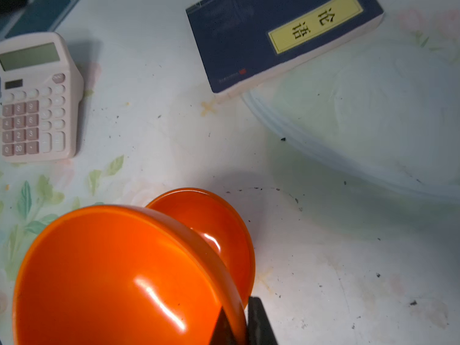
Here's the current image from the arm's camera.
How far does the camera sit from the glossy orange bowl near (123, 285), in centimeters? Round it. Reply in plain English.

The distance from the camera to the glossy orange bowl near (123, 285) is 12 cm.

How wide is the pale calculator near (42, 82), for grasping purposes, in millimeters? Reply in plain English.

For the pale calculator near (42, 82), the width is 113 mm.

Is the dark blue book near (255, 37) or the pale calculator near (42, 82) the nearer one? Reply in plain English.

For the dark blue book near (255, 37) versus the pale calculator near (42, 82), closer to the camera is the dark blue book.

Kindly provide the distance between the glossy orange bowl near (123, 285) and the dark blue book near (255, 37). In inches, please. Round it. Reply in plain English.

The vector from the glossy orange bowl near (123, 285) to the dark blue book near (255, 37) has a length of 10 in.

